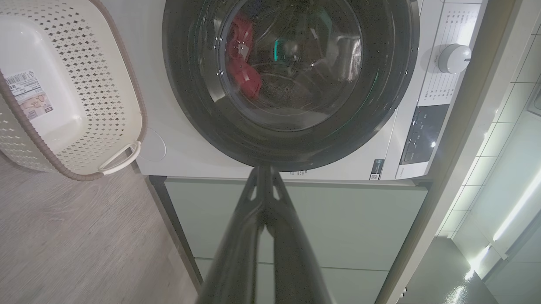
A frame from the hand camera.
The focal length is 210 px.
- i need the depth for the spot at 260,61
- Depth: 57.5 centimetres.
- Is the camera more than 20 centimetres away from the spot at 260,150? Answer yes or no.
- yes
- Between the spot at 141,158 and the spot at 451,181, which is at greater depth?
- I think the spot at 141,158.
